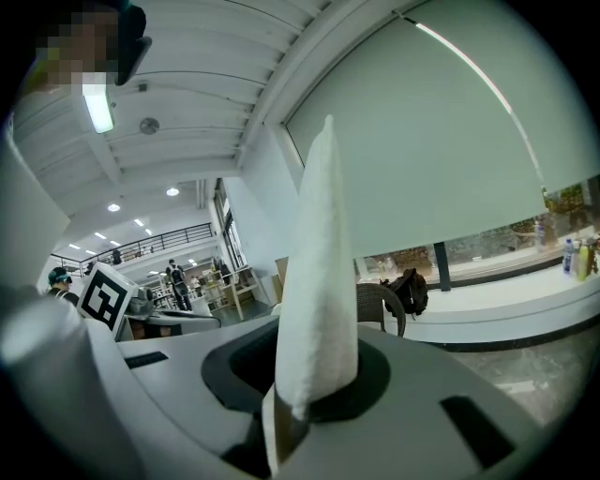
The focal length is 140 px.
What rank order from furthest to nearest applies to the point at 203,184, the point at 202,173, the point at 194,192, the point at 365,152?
the point at 194,192
the point at 203,184
the point at 202,173
the point at 365,152

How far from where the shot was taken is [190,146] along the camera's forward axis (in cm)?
147.5

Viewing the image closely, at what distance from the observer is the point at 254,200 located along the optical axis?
6.902 feet

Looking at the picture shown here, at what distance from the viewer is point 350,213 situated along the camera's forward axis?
47.71 inches

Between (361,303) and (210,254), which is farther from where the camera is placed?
(210,254)

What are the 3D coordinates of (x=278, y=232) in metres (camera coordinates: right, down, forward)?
(-0.292, -0.147, 1.796)

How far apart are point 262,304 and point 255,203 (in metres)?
1.75

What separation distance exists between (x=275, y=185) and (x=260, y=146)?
0.64 m

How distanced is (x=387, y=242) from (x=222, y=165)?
2.56m

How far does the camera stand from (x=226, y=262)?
5261mm

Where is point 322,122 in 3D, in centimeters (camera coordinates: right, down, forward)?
(20.7, -118.2, 112.6)

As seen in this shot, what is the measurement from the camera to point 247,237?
2715 millimetres

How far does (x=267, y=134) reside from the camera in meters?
1.46

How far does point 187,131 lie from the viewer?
1.24 meters

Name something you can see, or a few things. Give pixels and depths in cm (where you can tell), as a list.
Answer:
- cushion (320, 272)
- chair (377, 303): 82.2 cm

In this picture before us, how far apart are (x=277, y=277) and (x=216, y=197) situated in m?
5.44

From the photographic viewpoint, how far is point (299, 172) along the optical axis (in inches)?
56.74

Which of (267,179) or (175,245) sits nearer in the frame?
(267,179)
